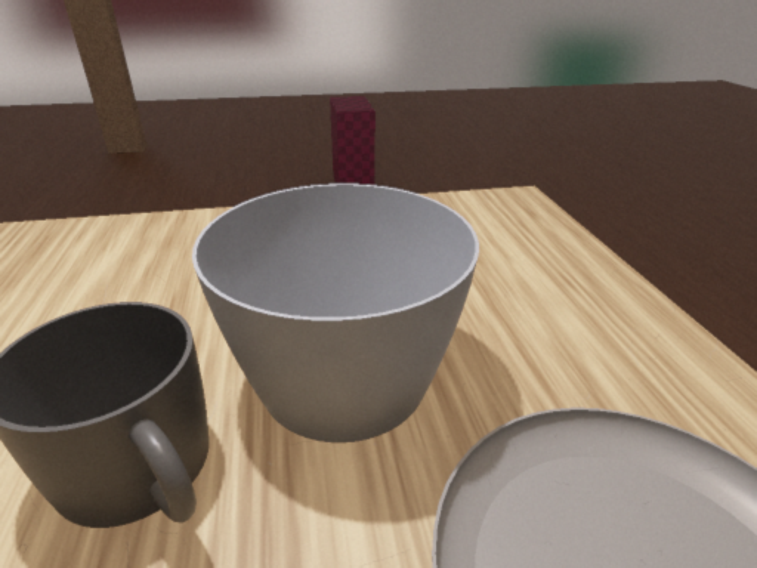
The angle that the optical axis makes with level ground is 33°.
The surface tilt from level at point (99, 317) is 89°.
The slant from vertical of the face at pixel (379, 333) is 5°.
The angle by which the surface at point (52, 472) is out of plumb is 3°.
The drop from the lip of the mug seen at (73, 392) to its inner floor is 2.5 inches.
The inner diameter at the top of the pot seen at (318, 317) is 5.2 inches.
